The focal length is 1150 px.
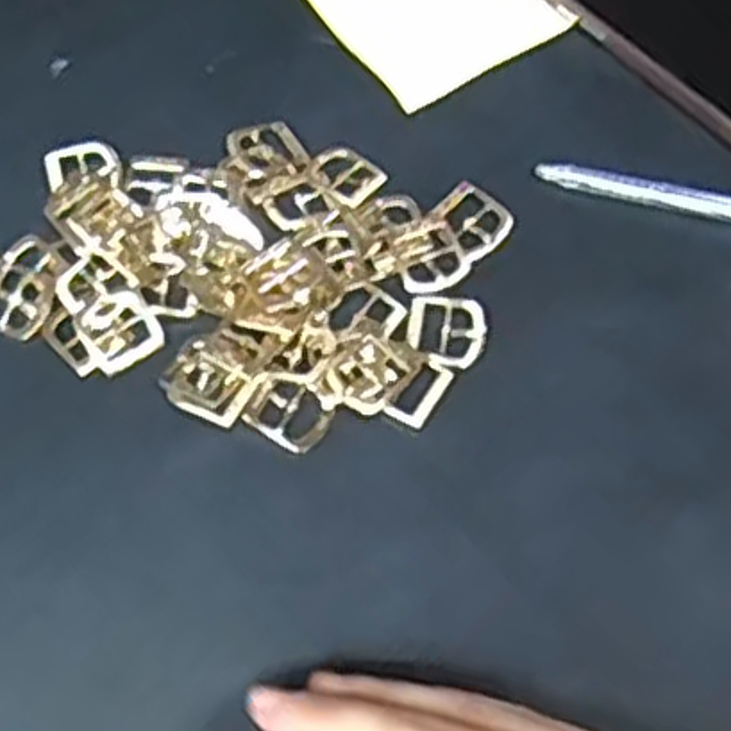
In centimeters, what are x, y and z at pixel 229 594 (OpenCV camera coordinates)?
(-4.3, 7.2, 36.9)

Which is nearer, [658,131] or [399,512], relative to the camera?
[399,512]

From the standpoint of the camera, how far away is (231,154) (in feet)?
1.419

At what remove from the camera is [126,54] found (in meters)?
0.462

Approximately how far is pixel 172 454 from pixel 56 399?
4.5 centimetres

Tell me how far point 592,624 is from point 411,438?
81 millimetres

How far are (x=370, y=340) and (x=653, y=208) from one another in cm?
12.0

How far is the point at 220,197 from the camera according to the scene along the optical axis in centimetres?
42.1

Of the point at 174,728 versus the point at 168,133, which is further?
the point at 168,133

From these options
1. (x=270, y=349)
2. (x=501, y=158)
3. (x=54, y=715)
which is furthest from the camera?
(x=501, y=158)

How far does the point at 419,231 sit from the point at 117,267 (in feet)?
0.362

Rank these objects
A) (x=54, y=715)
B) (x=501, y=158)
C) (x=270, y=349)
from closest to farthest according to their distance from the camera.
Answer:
1. (x=54, y=715)
2. (x=270, y=349)
3. (x=501, y=158)

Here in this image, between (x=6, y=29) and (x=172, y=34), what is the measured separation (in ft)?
0.227

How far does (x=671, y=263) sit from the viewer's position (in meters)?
0.424

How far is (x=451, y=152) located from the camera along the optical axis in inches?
17.25

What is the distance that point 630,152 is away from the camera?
0.445 m

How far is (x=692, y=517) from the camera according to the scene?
1.249 ft

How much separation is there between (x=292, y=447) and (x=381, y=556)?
4.6cm

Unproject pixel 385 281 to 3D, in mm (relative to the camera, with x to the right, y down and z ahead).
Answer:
(7, -30, 414)

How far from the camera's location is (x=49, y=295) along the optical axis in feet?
1.322

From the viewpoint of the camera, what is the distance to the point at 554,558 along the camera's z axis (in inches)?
14.72

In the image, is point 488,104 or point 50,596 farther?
point 488,104

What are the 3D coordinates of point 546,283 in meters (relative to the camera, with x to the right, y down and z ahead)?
(0.064, -0.030, 0.417)
